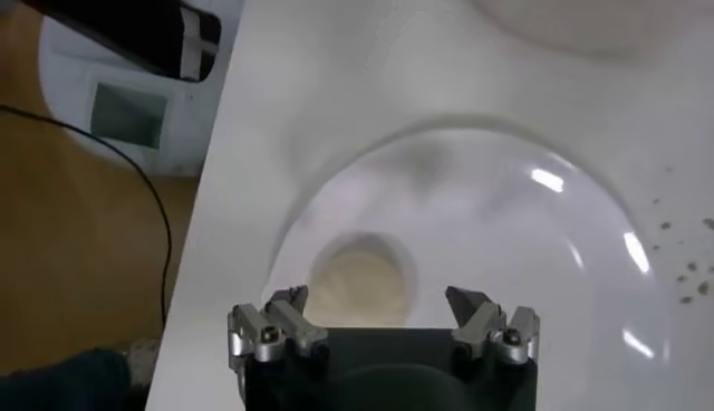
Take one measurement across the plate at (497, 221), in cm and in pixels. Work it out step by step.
Physical size ≈ 31.2 cm
Opposite edges: (319, 189), (667, 329)
Size in the image = √((667 - 319)² + (329 - 189)²) = 375 px
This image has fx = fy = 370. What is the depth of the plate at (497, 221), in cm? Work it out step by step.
Distance = focal length × physical size / size in the image = 370 × 31.2 / 375 = 30.8 cm
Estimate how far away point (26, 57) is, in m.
1.05
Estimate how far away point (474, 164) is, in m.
0.31
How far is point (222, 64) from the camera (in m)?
0.83
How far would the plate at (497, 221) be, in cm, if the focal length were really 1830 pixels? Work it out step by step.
Distance = focal length × physical size / size in the image = 1830 × 31.2 / 375 = 152.3 cm
